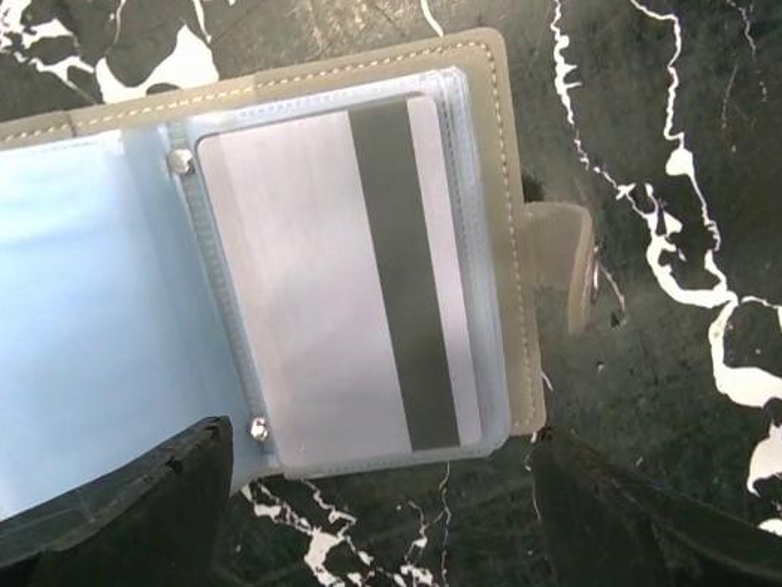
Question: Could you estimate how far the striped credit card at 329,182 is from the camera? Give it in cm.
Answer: 14.3 cm

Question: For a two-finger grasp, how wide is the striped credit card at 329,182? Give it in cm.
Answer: 5.3 cm

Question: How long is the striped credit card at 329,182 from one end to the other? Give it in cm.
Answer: 8.5 cm

